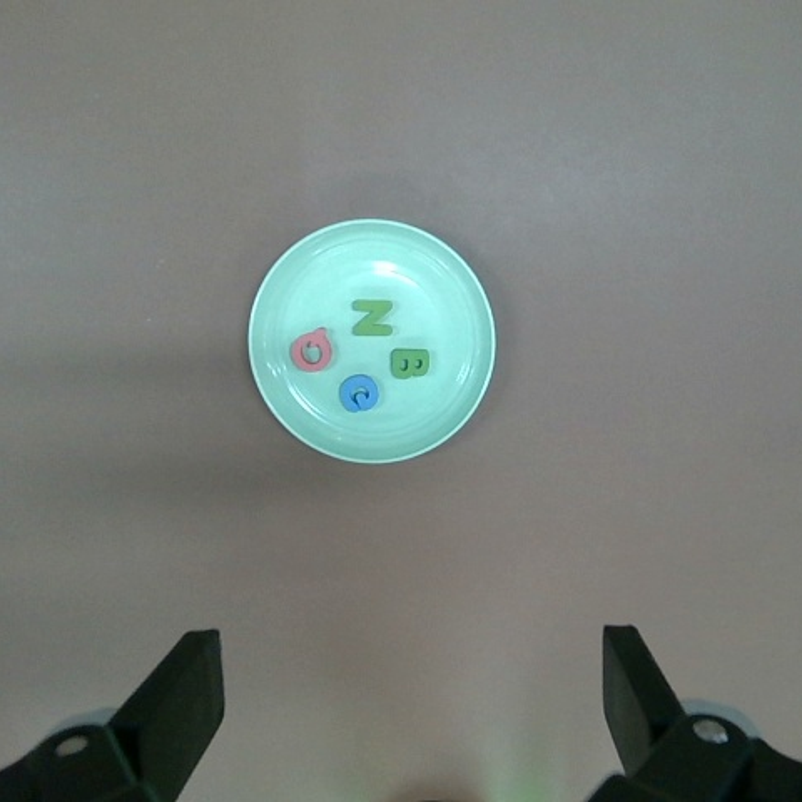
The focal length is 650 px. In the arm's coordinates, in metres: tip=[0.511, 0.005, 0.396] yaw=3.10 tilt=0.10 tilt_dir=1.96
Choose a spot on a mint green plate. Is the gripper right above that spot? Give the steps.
Mint green plate: pixel (371, 338)
Spot straight below the gripper: (416, 377)
Error right in the picture ≈ -0.037 m
Error up in the picture ≈ 0.032 m
Picture right, in the arm's axes = (cos(yaw), sin(yaw)) = (cos(3.10), sin(3.10)) = (-0.999, 0.042)
Picture up, in the arm's axes = (-sin(yaw), cos(yaw)) = (-0.042, -0.999)
Move = error right × picture right + error up × picture up = -0.037 × (-0.999, 0.042) + 0.032 × (-0.042, -0.999) = (0.036, -0.034) m
Goal = tip + move = (0.511, 0.005) + (0.036, -0.034) = (0.547, -0.029) m
Distance to move = √(0.036² + (-0.034)²) = 0.050 m
Lined up (within 0.02 m)? 0.050 ≥ 0.02, so no
